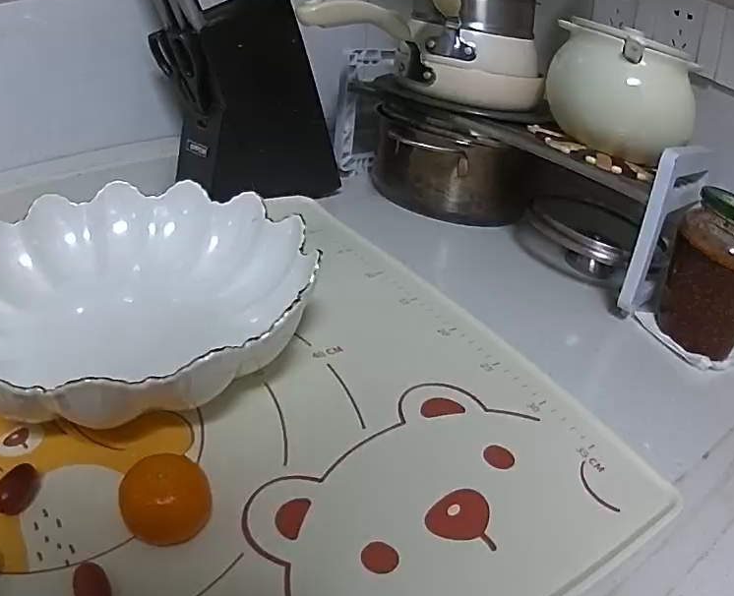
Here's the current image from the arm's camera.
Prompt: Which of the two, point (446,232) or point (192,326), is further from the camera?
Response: Point (446,232) is further.

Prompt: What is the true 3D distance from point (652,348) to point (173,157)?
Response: Estimated: 54.3cm.

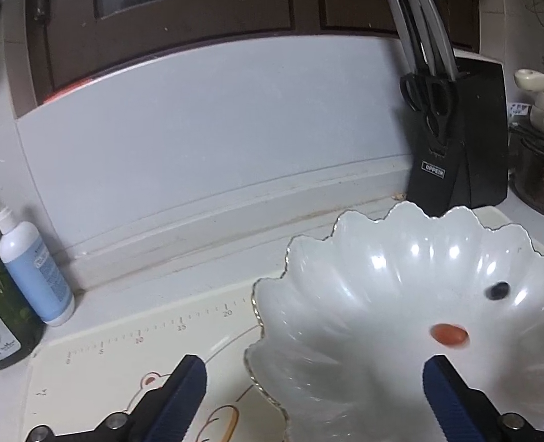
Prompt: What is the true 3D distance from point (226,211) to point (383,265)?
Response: Estimated: 21.0cm.

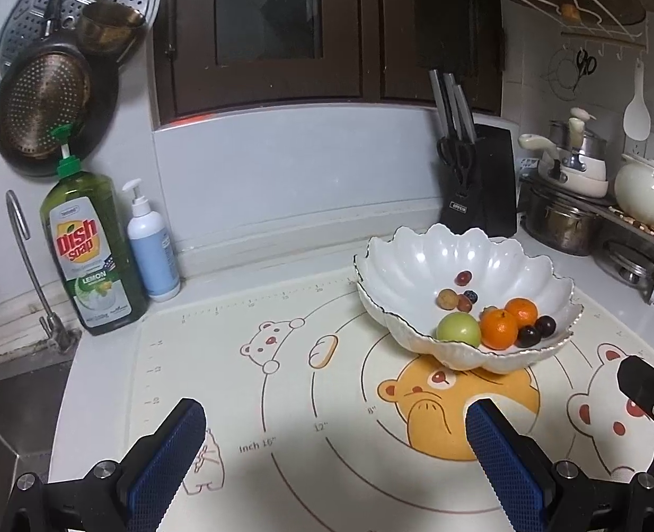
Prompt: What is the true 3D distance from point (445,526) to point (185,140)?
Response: Estimated: 55.7cm.

